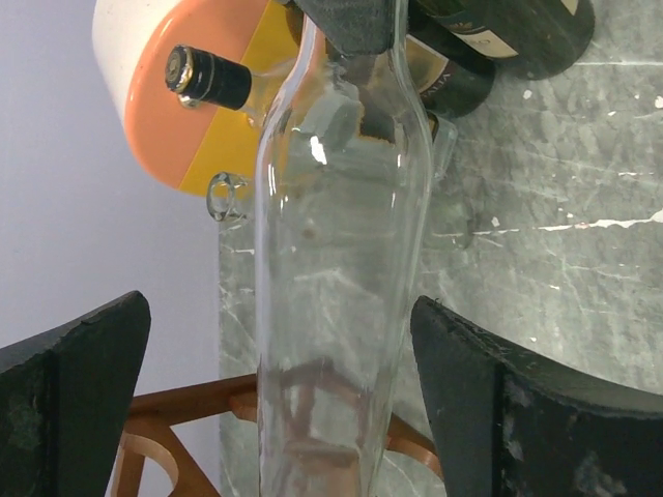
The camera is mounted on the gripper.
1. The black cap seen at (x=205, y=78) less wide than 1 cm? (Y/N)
N
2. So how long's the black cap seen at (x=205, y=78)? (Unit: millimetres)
around 52 mm
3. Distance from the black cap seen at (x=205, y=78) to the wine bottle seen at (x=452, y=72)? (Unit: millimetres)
around 207 mm
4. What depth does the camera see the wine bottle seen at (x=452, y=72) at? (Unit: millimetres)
around 360 mm
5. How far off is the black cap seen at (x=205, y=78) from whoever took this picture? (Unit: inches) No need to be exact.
around 10 in
